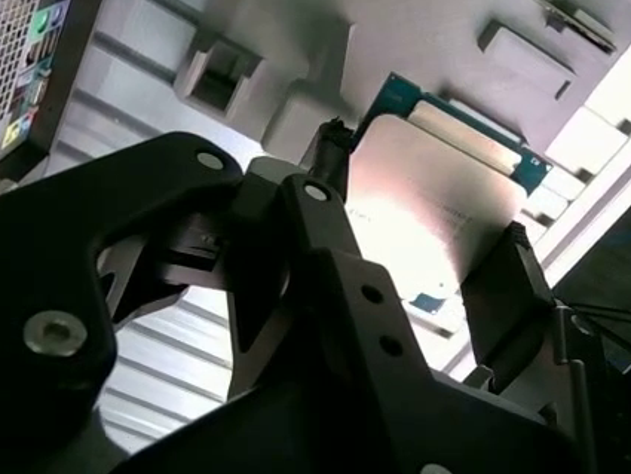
<question>Depth estimate for the cpu near (441, 180), please. Give it in inches. Just the number.</question>
<answer>5.7</answer>
<question>What's the z-distance of point (564, 401) from the camera, in inches? Just the number.</question>
<answer>3.6</answer>
<question>For the log: distance between the cpu near (441, 180) and point (628, 468), in inches? Just the number.</question>
<answer>3.3</answer>
